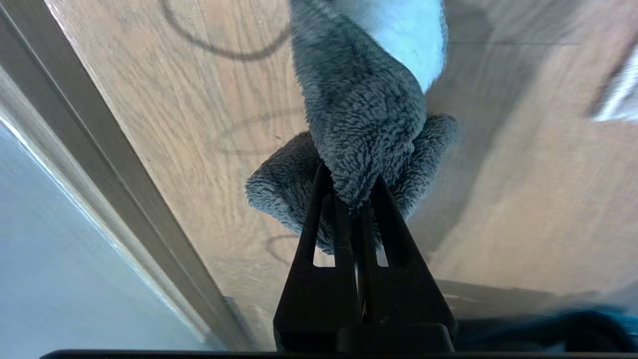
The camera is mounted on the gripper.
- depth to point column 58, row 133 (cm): 25.0
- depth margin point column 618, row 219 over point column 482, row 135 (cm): 5.0
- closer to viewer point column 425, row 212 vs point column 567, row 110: point column 567, row 110
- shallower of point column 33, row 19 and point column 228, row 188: point column 33, row 19
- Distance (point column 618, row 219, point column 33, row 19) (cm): 51.9
